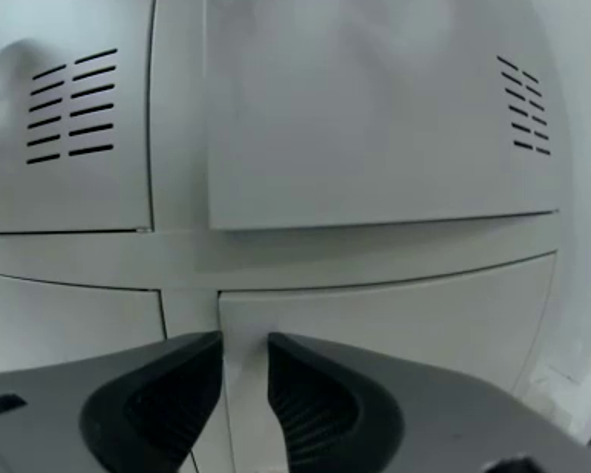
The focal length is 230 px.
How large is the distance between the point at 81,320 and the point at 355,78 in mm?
189

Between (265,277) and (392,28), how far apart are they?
132 mm

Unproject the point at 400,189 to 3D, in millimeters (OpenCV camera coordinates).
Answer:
(44, -19, 94)

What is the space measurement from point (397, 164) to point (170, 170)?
0.100 metres

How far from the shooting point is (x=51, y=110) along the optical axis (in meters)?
0.072

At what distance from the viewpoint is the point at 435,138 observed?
0.095m

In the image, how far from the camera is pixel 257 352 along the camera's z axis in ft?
0.402

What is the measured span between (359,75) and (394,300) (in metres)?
0.115

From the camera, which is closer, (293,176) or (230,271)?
(293,176)

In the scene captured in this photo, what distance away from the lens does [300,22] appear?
0.243 ft

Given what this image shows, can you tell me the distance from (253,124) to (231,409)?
15.1 cm

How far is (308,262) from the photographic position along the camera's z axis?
0.355ft

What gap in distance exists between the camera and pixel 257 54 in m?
0.074

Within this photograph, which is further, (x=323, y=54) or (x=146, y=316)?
(x=146, y=316)

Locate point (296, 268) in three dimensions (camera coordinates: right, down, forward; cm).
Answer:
(0.1, 1.5, 10.8)

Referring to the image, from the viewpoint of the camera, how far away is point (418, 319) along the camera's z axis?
0.444 feet

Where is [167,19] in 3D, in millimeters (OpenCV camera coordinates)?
(-62, -116, 79)

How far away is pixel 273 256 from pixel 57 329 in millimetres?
147

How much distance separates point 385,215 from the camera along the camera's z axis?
3.69 inches

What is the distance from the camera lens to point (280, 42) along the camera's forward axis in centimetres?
7.4
